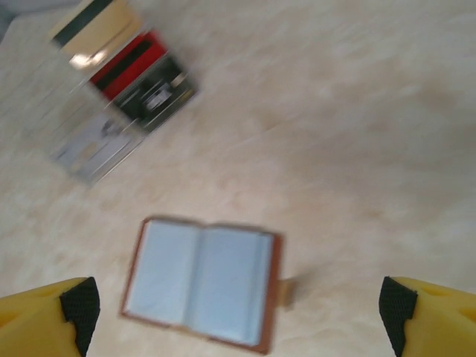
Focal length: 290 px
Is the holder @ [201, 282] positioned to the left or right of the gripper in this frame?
left
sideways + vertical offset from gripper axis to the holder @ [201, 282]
left 0.04 metres, down 0.14 metres
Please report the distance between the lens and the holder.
roughly 0.28 metres
